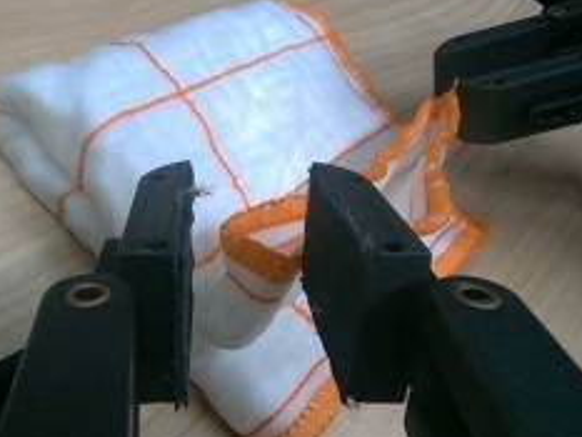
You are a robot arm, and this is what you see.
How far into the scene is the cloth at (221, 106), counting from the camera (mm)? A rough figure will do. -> 165
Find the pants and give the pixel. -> pants not visible
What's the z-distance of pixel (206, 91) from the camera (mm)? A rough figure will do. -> 164
